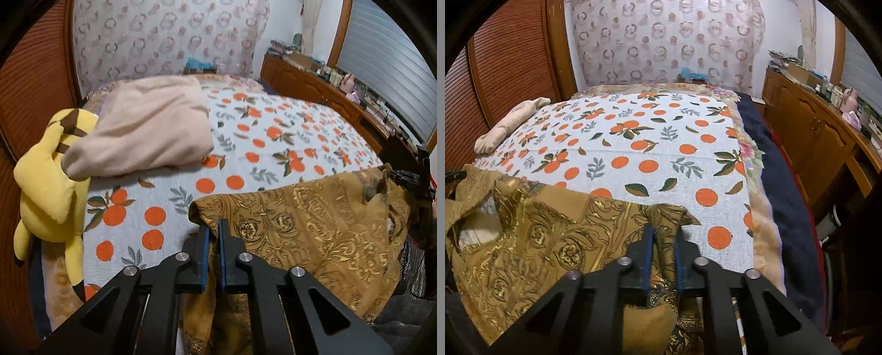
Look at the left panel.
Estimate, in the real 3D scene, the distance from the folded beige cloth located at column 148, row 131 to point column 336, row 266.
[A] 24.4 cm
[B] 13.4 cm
A
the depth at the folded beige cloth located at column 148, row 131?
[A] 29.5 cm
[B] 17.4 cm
B
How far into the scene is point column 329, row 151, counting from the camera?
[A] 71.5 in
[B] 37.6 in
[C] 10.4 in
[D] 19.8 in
C
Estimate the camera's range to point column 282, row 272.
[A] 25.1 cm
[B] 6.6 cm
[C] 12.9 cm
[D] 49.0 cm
B
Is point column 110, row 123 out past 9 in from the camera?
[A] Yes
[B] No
B
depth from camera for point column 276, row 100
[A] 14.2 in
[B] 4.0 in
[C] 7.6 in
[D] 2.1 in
A
